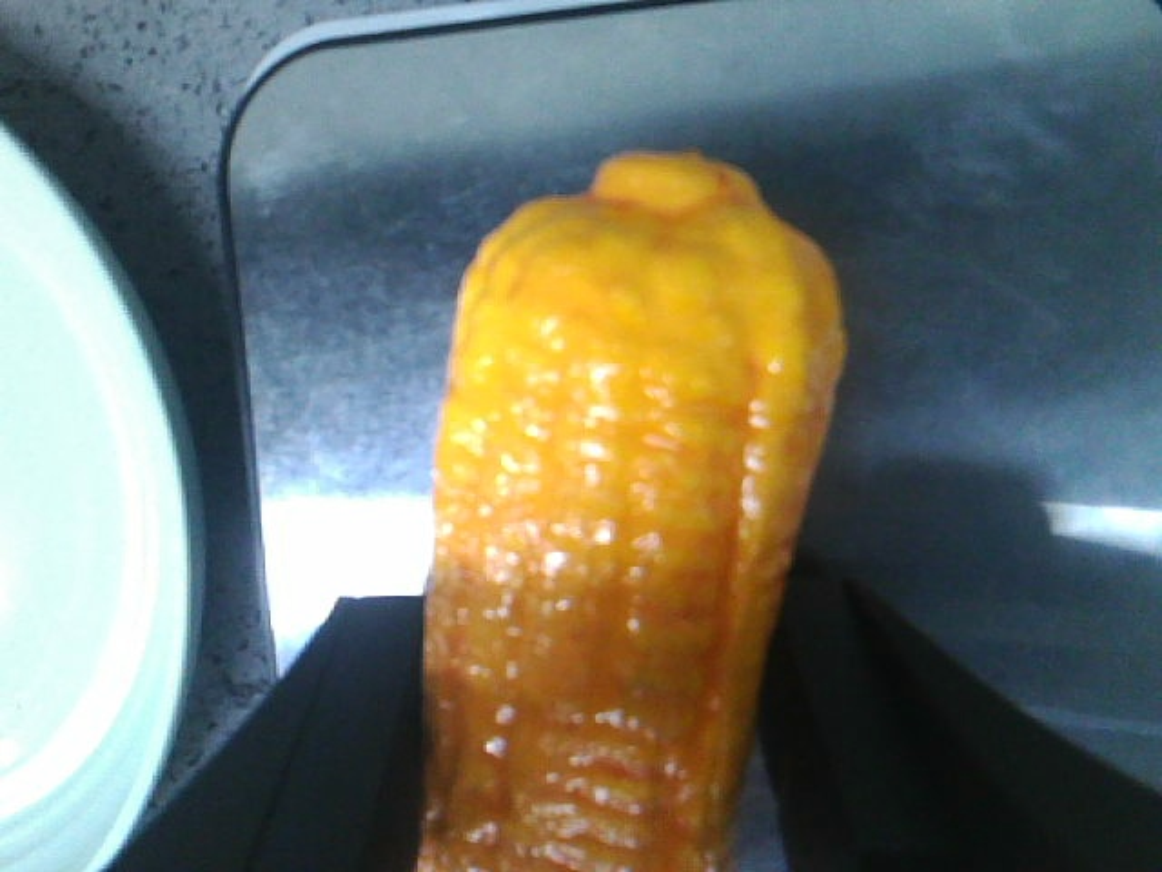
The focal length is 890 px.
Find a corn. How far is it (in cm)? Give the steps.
Location: (647, 346)
Endpoints: (434, 493), (791, 550)
Apparent span = √((791 − 434)² + (550 − 493)²) = 362 px
True span ≈ 4.0 cm
Distance = focal length × true span / apparent span = 890 × 4.0 / 362 = 9.8 cm
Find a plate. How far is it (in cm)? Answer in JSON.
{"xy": [98, 518], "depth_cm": 18.3}
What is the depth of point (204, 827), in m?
0.07
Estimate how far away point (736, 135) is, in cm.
12.4
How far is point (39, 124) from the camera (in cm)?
17.9
